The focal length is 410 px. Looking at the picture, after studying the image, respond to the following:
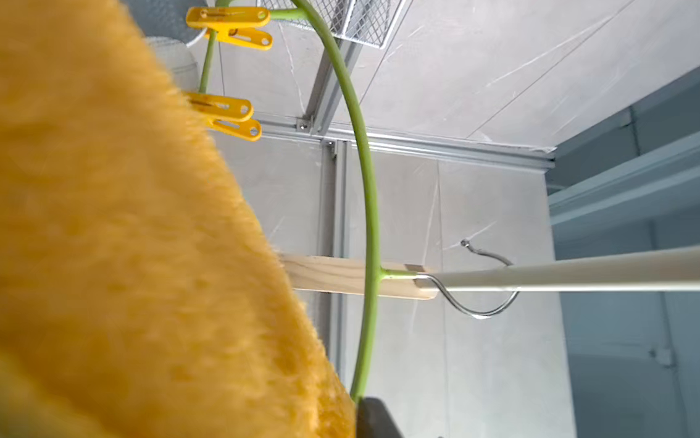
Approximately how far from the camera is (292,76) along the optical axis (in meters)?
0.687

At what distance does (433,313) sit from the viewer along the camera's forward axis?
2.776 ft

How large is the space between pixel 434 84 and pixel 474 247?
0.343m

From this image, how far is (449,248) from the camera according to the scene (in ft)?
2.886

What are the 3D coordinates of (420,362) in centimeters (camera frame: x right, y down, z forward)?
(12.7, 24.9, 81.7)

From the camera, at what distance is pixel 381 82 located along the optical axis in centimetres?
69.1

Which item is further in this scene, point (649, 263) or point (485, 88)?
point (485, 88)

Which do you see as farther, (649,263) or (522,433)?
(522,433)

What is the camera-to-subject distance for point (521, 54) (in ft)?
2.084

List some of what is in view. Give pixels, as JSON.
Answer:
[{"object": "lime-green hanger", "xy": [370, 198]}]

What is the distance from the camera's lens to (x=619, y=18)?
57.7 cm

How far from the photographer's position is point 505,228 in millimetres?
925

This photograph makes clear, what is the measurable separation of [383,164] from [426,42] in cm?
31.5

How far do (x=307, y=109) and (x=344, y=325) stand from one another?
381 mm

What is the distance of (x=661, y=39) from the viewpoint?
62.1cm

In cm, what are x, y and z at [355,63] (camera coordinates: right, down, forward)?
(0.6, -23.0, 64.6)
